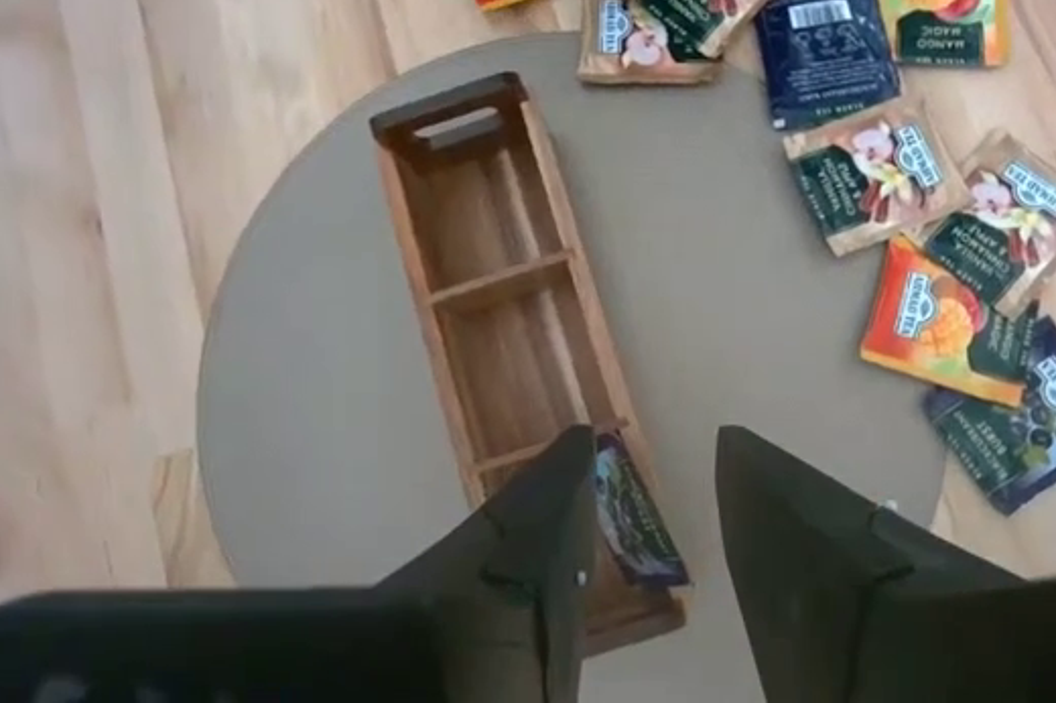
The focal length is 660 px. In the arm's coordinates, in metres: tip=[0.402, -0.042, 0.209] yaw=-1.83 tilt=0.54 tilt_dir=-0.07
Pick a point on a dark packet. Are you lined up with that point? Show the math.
Dark packet: pixel (624, 508)
Spot straight below the gripper: (670, 453)
Gap right in the picture ~ -0.019 m
Gap up in the picture ~ -0.023 m
Picture right, in the arm's axes = (cos(yaw), sin(yaw)) = (cos(-1.83), sin(-1.83)) = (-0.256, -0.967)
Picture up, in the arm's axes = (-sin(yaw), cos(yaw)) = (0.967, -0.256)
Move = gap right * picture right + gap up * picture up = -0.019 * (-0.256, -0.967) + (-0.023) * (0.967, -0.256) = (-0.017, 0.024) m
Goal = tip + move = (0.402, -0.042) + (-0.017, 0.024) = (0.385, -0.018) m
Distance to move = sqrt((-0.017)**2 + 0.024**2) = 0.029 m
Lined up (within 0.02 m)? 0.029 >= 0.02, so no
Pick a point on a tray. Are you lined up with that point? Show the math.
Tray: pixel (504, 277)
Spot straight below the gripper: (670, 453)
Gap right in the picture ~ -0.071 m
Gap up in the picture ~ 0.075 m
Picture right, in the arm's axes = (cos(yaw), sin(yaw)) = (cos(-1.83), sin(-1.83)) = (-0.256, -0.967)
Picture up, in the arm's axes = (-sin(yaw), cos(yaw)) = (0.967, -0.256)
Move = gap right * picture right + gap up * picture up = -0.071 * (-0.256, -0.967) + 0.075 * (0.967, -0.256) = (0.091, 0.049) m
Goal = tip + move = (0.402, -0.042) + (0.091, 0.049) = (0.493, 0.007) m
Distance to move = sqrt(0.091**2 + 0.049**2) = 0.103 m
Lined up (within 0.02 m)? 0.103 >= 0.02, so no
